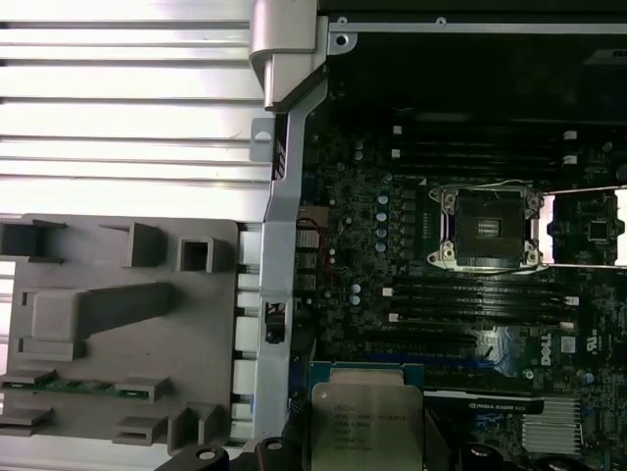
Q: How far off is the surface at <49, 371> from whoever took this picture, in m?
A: 0.358 meters.
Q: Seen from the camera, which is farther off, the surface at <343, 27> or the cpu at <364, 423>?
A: The surface at <343, 27>.
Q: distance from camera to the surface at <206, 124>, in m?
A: 0.371 meters.
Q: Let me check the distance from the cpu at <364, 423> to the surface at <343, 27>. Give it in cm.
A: 18.3 centimeters.
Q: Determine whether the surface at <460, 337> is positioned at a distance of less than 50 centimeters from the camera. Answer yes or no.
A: Yes.
